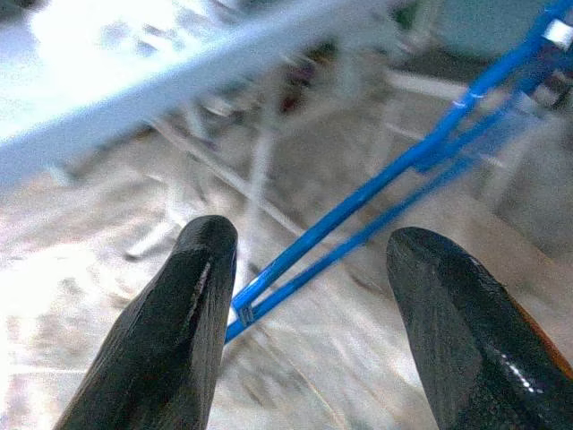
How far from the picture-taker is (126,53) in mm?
428

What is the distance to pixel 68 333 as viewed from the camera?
993mm

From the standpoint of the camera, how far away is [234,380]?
84.0 centimetres

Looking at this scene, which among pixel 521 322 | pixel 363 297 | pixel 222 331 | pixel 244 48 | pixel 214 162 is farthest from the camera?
pixel 363 297

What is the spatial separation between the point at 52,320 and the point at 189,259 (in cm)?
120.6

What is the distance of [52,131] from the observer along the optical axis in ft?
1.07

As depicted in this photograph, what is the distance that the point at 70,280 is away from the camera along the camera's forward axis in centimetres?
114.4

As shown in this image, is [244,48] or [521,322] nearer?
[521,322]

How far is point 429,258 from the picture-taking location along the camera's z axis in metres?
0.08

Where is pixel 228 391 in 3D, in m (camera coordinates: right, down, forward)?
(-0.138, 0.403, 0.823)

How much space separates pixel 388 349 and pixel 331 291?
204 millimetres

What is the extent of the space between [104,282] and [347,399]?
2.616 ft

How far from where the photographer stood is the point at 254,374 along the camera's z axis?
33.22 inches

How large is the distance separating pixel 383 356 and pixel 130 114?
744 mm

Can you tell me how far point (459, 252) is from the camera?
7.6cm

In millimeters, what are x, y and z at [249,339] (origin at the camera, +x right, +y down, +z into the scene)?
(-100, 311, 907)

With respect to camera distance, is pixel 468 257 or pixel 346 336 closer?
pixel 468 257

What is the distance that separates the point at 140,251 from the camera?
3.820ft

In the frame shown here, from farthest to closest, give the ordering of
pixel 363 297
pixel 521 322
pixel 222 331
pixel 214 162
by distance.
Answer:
pixel 363 297 > pixel 214 162 > pixel 222 331 > pixel 521 322

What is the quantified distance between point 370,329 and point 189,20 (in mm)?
754

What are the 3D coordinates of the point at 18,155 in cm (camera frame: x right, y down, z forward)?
(-24.0, -5.3, 32.0)

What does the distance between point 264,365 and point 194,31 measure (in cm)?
71.6

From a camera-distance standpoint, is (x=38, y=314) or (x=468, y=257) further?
(x=38, y=314)
